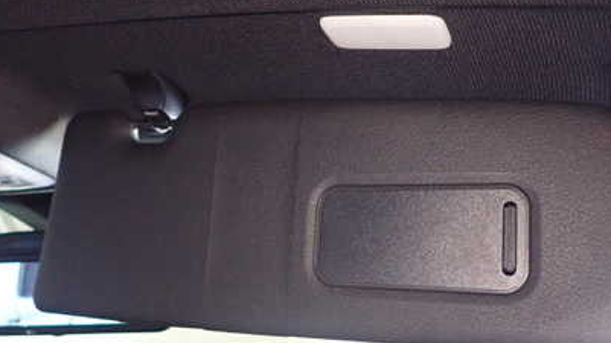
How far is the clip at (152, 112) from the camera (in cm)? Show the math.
Opposite edges: (152, 71), (152, 145)
Real size ≈ 5.4 cm
Apparent size = 145 - 71 = 74 px
Focal length ≈ 660 px
Distance from the camera = focal length * real size / apparent size = 660 * 5.4 / 74 = 48.2 cm
